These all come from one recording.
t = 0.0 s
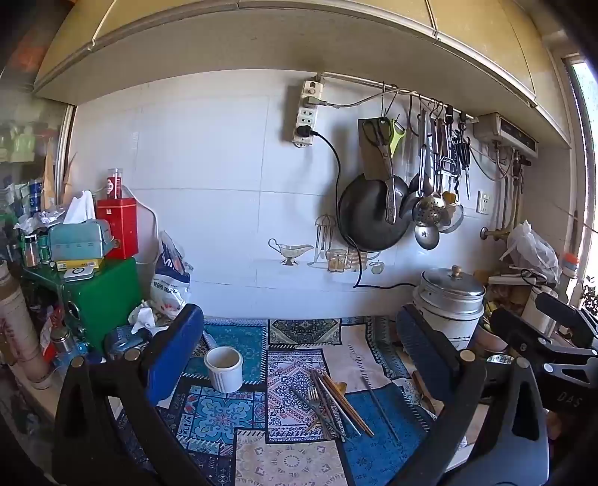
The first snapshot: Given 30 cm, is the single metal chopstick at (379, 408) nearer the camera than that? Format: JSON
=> {"estimate": false}
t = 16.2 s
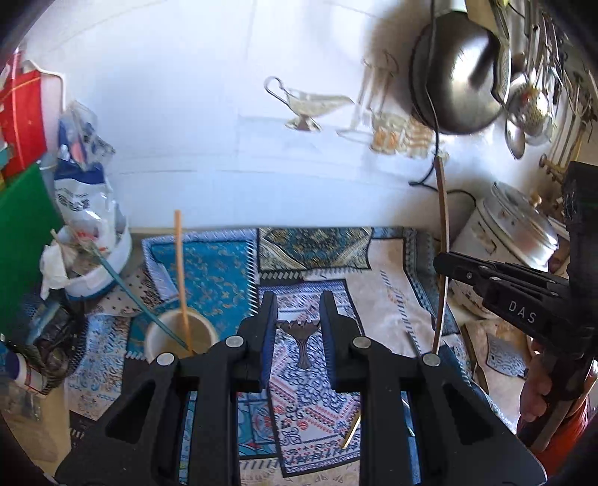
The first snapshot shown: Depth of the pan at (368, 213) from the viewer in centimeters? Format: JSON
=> {"estimate_cm": 59.5}
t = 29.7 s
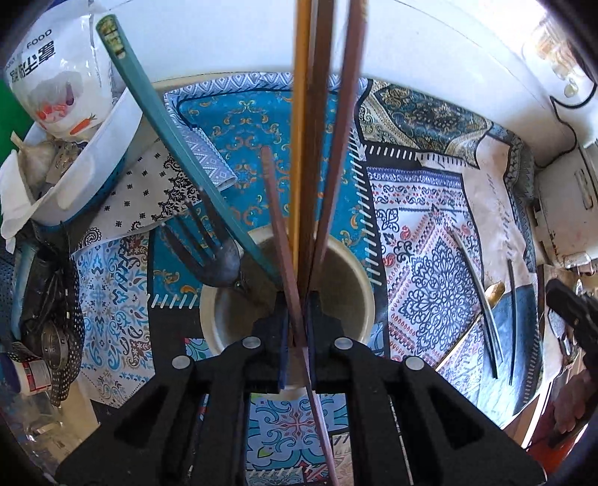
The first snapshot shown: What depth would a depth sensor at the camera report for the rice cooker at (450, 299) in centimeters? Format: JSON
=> {"estimate_cm": 51.7}
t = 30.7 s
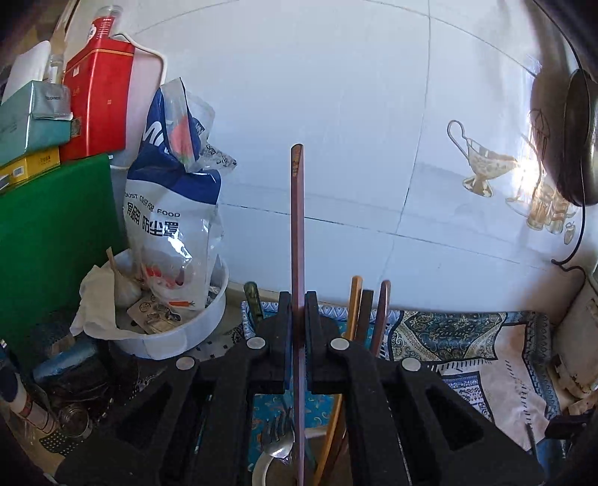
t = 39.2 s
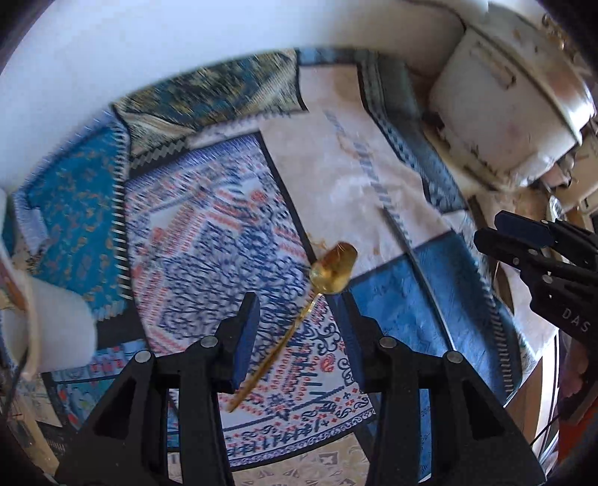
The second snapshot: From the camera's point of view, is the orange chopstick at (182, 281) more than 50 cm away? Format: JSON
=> {"estimate": false}
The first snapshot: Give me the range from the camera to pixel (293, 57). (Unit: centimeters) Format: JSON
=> {"estimate_cm": 47.5}
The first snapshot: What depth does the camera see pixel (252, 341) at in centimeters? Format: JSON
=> {"estimate_cm": 68.3}
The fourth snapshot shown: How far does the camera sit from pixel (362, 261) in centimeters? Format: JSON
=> {"estimate_cm": 29.7}
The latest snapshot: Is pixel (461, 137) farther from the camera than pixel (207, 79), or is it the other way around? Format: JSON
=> {"estimate": "pixel (461, 137)"}
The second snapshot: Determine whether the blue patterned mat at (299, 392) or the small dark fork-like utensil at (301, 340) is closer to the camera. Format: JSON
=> {"estimate": "blue patterned mat"}
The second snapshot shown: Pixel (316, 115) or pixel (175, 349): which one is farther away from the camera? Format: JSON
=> {"estimate": "pixel (316, 115)"}
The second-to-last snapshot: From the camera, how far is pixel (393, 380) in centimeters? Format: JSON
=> {"estimate_cm": 6.2}
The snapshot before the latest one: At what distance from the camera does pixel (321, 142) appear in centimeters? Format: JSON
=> {"estimate_cm": 24.2}
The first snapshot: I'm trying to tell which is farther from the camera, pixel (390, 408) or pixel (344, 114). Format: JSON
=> {"estimate": "pixel (344, 114)"}
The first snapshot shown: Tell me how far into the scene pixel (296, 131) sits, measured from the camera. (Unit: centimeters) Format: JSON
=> {"estimate_cm": 57.8}
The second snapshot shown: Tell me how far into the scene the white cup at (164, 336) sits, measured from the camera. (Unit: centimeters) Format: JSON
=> {"estimate_cm": 22.9}
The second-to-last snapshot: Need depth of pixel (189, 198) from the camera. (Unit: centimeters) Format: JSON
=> {"estimate_cm": 17.2}
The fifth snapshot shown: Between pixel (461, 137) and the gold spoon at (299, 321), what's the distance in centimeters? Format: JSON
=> {"estimate_cm": 32.8}
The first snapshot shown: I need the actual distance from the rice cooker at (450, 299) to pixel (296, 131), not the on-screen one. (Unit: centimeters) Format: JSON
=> {"estimate_cm": 62.7}
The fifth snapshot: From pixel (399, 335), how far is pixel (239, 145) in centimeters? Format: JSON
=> {"estimate_cm": 26.2}
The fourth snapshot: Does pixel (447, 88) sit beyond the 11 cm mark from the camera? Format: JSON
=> {"estimate": true}
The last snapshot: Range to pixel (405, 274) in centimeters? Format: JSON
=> {"estimate_cm": 21.4}
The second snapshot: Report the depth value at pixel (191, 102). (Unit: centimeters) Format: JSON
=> {"estimate_cm": 26.5}
